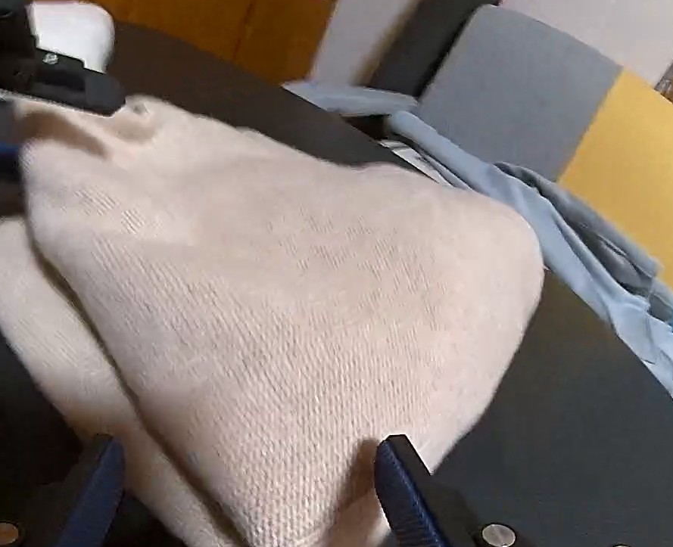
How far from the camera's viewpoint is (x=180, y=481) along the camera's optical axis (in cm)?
12.7

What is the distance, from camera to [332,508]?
0.11 metres

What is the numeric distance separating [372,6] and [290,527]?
5.114 ft

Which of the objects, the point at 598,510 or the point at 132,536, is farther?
the point at 598,510

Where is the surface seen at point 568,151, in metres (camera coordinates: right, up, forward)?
(0.515, 0.270, 0.909)

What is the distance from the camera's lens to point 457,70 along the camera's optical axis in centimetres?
102.3

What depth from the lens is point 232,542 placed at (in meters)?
0.12

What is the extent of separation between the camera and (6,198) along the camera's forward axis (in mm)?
223

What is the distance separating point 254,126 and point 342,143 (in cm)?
10.8

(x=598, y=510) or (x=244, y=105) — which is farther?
(x=244, y=105)

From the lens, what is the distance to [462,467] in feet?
0.70

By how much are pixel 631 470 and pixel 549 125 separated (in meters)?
0.84

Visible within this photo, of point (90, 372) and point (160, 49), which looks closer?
point (90, 372)

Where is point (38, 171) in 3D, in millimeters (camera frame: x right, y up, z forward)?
(-125, 48, 168)

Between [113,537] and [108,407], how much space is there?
4.6 centimetres

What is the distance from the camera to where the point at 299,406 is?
12.7cm

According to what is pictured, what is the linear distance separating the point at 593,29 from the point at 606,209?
0.55 metres

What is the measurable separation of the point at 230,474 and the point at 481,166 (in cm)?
87.0

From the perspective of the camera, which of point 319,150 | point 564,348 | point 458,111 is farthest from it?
point 458,111

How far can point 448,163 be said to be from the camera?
87.1 centimetres

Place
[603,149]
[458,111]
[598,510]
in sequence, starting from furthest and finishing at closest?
1. [458,111]
2. [603,149]
3. [598,510]

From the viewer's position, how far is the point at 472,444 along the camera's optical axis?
0.23 metres

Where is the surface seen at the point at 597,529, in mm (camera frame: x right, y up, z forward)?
(167, -144, 219)
